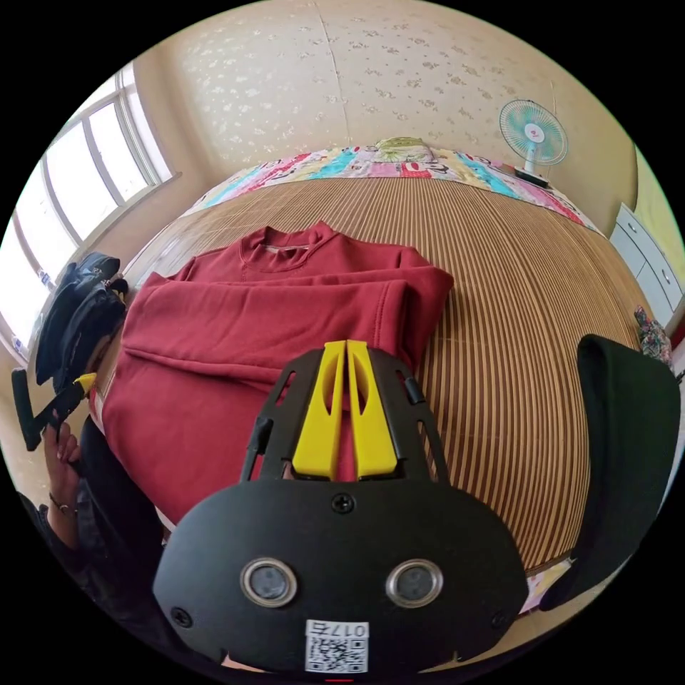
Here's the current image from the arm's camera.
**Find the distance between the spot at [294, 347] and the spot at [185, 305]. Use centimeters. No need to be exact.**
Around 25 centimetres.

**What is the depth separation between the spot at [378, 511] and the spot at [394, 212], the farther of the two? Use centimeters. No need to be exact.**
The spot at [394, 212] is 35 centimetres farther back.

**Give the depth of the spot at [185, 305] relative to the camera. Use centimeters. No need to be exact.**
It's about 29 centimetres away.

